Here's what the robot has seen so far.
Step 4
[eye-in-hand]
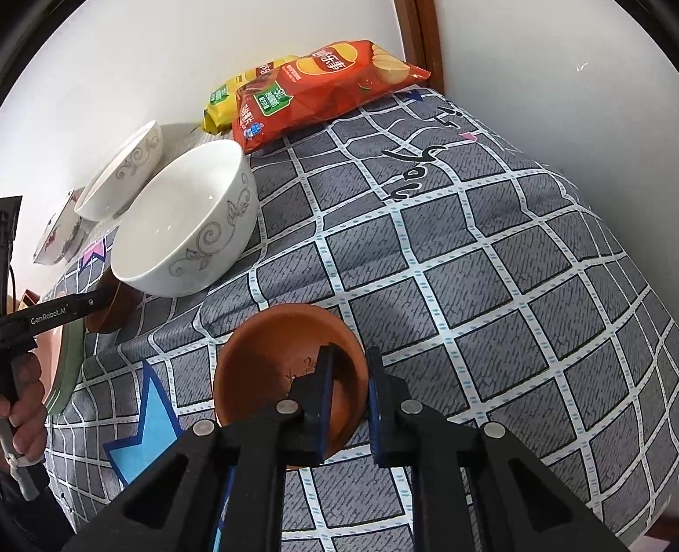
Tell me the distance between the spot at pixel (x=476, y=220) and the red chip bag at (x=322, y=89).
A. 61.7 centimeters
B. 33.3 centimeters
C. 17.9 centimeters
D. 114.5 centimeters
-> C. 17.9 centimeters
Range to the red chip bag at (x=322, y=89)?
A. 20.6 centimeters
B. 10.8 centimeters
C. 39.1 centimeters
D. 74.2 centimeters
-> A. 20.6 centimeters
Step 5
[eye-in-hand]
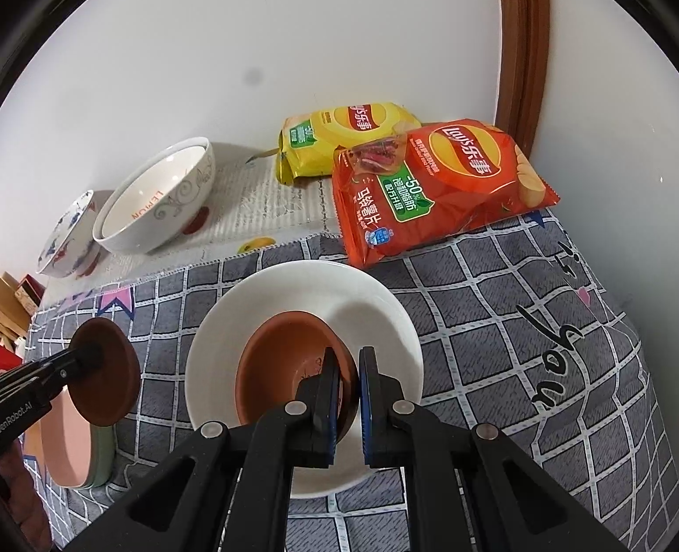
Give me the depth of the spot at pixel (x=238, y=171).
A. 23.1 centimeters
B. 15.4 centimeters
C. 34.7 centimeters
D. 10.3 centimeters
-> C. 34.7 centimeters
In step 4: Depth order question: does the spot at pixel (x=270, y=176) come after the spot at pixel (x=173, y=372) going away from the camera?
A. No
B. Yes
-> B. Yes
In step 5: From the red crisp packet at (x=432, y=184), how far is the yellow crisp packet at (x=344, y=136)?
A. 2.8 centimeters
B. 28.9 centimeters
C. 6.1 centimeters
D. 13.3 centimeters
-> D. 13.3 centimeters
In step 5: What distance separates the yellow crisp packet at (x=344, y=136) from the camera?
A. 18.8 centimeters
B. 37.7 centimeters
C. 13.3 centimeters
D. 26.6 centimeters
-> D. 26.6 centimeters
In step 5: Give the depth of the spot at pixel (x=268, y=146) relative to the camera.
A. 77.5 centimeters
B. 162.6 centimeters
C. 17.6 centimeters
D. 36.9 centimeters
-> D. 36.9 centimeters
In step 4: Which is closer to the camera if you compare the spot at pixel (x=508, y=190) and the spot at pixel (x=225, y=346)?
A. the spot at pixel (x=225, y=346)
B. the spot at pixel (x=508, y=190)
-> A. the spot at pixel (x=225, y=346)
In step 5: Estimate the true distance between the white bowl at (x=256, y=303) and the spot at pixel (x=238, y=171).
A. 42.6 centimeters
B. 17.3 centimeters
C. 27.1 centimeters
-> C. 27.1 centimeters
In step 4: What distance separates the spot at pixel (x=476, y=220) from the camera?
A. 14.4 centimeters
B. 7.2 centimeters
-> A. 14.4 centimeters
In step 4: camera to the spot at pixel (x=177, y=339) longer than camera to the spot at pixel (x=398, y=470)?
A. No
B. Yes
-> B. Yes
